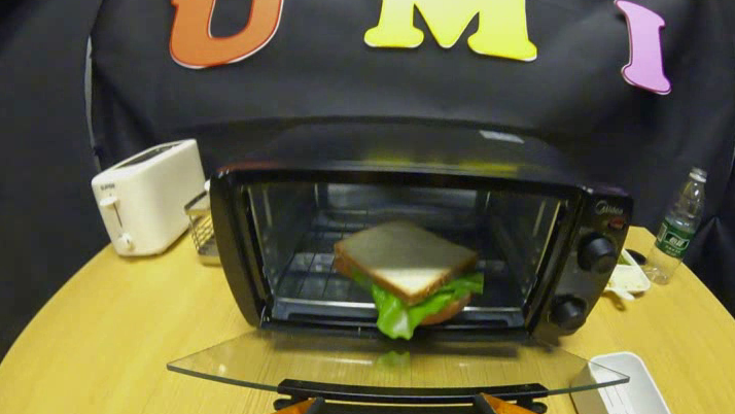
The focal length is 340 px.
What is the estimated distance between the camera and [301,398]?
0.132 meters

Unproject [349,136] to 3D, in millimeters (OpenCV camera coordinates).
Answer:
(-19, -79, 317)

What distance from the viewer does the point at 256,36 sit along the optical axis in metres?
0.549

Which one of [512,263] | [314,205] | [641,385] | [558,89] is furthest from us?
[558,89]

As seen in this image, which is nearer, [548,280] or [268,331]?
[548,280]

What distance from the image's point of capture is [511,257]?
297 mm

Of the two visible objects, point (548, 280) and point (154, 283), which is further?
point (154, 283)

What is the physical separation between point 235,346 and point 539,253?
0.969 ft

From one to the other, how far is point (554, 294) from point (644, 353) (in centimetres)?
17.0

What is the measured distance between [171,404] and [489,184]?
33.4 centimetres

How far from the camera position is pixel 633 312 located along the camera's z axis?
286mm

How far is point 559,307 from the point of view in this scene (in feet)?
0.750

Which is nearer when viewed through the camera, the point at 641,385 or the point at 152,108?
the point at 641,385

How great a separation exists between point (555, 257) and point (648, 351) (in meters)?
0.204

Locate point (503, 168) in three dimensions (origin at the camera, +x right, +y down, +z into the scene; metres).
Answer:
(0.096, -0.034, 0.220)

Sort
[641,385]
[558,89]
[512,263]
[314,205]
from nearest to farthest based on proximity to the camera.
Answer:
[641,385] < [512,263] < [314,205] < [558,89]

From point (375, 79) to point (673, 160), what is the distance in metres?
0.718

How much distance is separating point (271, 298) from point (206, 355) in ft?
0.316

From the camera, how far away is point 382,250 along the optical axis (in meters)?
0.284

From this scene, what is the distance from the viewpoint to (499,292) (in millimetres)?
275

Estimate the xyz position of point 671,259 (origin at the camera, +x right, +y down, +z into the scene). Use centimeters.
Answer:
(44.1, 6.0, 32.1)

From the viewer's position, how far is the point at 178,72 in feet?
1.853

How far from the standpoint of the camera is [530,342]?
0.876ft
